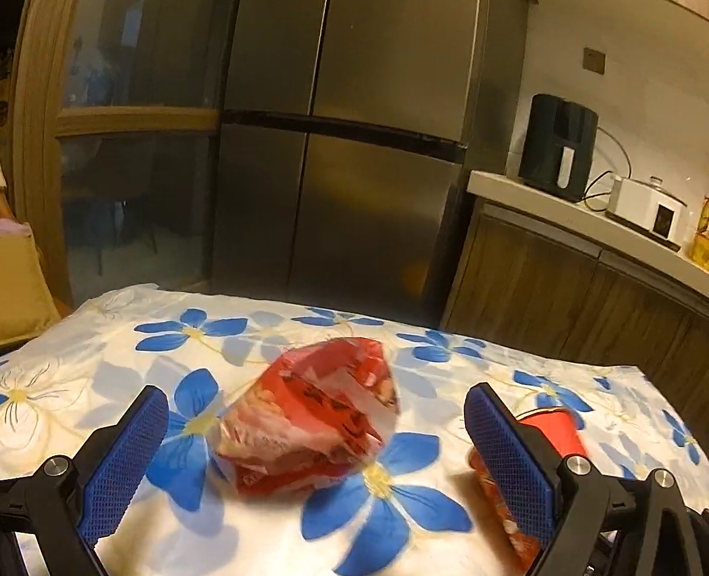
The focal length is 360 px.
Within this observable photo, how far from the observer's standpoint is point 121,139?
30.28 inches

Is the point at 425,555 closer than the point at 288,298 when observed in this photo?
Yes

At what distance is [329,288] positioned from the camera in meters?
0.898

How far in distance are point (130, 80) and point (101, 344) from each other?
880 mm

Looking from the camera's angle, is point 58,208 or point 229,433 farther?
point 58,208

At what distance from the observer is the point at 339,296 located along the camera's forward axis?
88.9 cm

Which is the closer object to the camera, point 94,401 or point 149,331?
point 94,401

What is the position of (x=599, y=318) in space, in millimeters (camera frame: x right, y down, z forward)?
(570, 68, 691)

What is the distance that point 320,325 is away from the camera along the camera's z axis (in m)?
0.354

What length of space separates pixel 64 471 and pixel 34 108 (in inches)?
36.30

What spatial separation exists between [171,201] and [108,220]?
0.225 m

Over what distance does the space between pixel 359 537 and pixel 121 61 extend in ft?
3.582

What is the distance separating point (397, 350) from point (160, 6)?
1091mm

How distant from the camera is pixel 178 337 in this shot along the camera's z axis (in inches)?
11.20

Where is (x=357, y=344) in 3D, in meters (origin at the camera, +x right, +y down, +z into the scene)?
(0.002, 0.029, 0.185)

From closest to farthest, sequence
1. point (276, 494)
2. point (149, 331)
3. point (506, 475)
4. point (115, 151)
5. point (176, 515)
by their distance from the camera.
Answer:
point (506, 475)
point (176, 515)
point (276, 494)
point (149, 331)
point (115, 151)

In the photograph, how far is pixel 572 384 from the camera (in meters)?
0.360

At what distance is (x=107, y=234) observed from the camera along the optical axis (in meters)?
0.855

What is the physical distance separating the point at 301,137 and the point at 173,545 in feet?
2.795

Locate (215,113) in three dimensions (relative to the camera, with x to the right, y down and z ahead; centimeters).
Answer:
(-42.5, -55.3, 97.7)

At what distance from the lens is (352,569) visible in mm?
133

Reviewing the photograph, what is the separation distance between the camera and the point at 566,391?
0.330 m

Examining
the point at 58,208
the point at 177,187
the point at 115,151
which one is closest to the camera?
the point at 58,208
